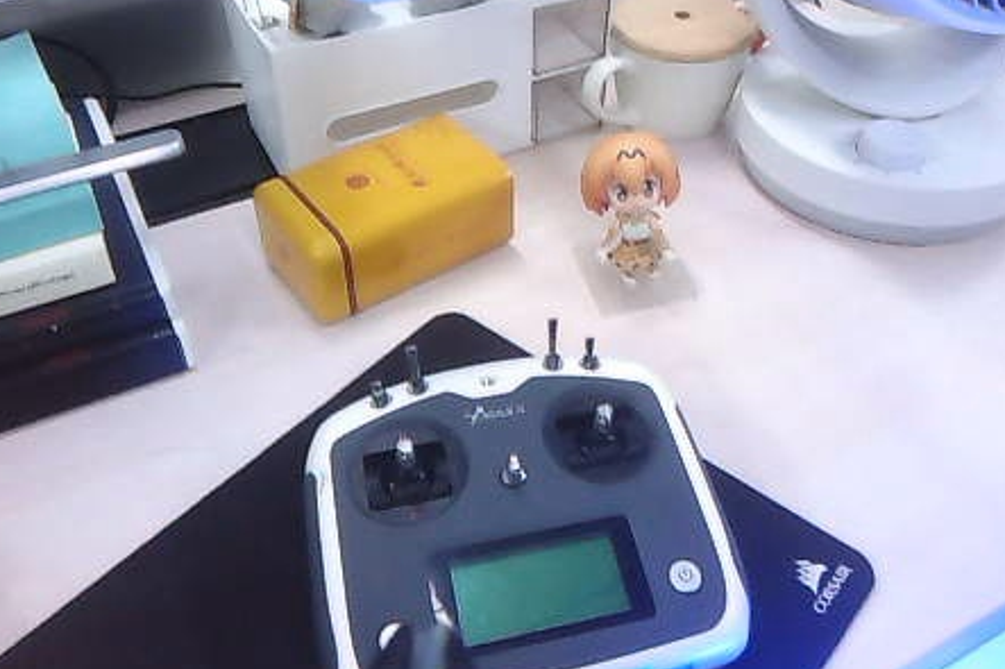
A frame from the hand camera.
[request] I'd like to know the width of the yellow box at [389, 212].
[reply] 3.6 inches
